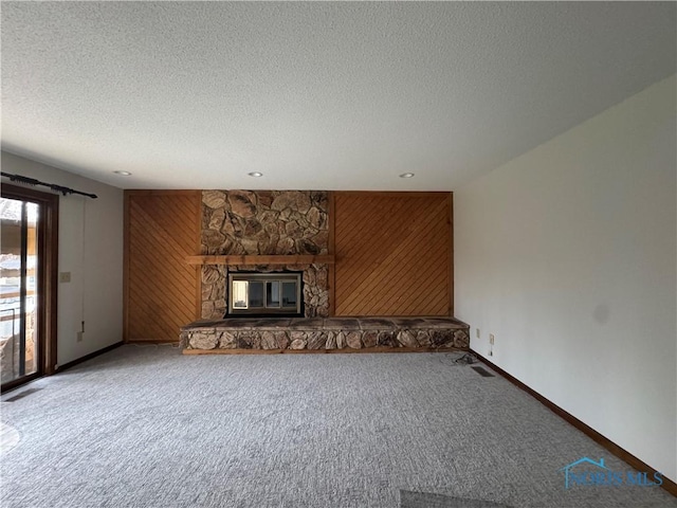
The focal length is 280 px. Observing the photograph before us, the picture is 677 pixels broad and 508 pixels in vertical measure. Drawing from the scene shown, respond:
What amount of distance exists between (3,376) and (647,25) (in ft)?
18.3

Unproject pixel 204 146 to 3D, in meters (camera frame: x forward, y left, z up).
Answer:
(2.67, 1.28, 1.03)

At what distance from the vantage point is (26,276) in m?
3.08

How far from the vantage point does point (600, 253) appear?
2.05 m

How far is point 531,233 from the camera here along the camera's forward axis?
9.09ft

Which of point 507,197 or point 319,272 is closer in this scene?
point 507,197

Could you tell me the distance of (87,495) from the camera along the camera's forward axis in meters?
1.57

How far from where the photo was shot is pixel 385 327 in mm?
3990

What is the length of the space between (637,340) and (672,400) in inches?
13.6

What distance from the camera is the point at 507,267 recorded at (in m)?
3.17

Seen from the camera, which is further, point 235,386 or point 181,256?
point 181,256

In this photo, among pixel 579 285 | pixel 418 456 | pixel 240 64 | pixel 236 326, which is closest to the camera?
pixel 240 64

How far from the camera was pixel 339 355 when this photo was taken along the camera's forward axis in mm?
3896

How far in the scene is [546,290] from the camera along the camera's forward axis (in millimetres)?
2592

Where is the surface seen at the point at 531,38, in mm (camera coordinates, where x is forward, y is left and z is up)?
(1326, -917, 1022)

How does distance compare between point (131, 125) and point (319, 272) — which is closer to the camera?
point (131, 125)

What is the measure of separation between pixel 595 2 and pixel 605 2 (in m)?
0.04

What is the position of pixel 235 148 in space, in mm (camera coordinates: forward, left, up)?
(2727, 1007, 1028)

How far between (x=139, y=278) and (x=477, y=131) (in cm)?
501

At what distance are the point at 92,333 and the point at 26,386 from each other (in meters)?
0.94

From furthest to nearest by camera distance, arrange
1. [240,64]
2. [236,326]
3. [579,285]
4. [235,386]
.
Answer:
1. [236,326]
2. [235,386]
3. [579,285]
4. [240,64]

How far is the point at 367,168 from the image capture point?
3.38 metres

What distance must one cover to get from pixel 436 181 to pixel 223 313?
3.83 metres
